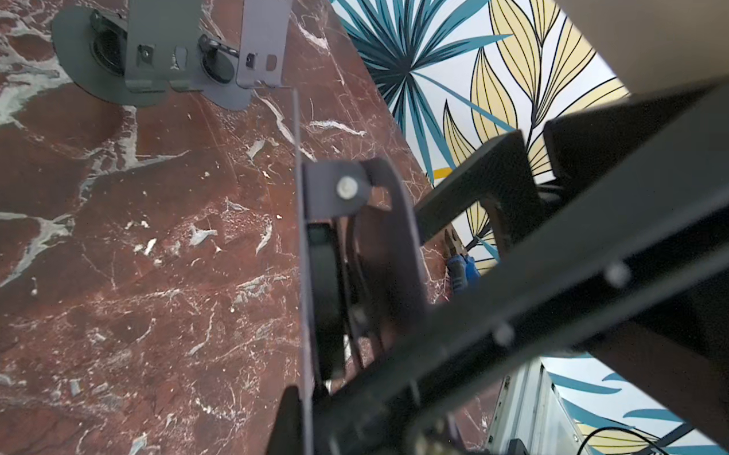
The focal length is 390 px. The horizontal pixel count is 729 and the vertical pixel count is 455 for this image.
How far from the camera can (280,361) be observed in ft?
0.939

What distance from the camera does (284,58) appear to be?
0.455 metres

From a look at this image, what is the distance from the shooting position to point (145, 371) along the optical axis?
20.7 cm

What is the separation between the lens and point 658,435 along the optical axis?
2.167ft

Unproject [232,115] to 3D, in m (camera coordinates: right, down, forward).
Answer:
(-0.126, -0.099, 0.341)

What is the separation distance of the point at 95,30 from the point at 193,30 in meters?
0.078

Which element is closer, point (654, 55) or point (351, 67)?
point (654, 55)

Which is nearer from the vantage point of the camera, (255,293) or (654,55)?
(654,55)

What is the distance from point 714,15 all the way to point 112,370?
0.254 metres

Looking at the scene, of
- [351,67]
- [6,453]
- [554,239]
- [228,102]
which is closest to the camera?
[554,239]

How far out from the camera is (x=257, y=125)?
1.194 feet

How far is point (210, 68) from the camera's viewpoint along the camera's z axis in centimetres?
33.1

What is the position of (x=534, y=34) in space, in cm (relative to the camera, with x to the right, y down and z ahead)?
(24.3, -26.8, 58.4)

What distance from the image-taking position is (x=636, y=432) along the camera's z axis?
2.205ft

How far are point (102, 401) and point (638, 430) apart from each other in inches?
28.94

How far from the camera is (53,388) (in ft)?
0.562

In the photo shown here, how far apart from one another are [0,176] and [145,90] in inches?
3.61

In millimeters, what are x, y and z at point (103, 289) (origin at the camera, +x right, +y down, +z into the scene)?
(-148, 33, 202)

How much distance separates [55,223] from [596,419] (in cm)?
76.9

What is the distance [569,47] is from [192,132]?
53.4cm

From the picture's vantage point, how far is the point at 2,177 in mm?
177

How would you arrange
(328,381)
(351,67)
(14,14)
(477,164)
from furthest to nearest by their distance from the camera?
(351,67), (14,14), (477,164), (328,381)

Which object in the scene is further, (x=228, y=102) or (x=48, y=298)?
(x=228, y=102)
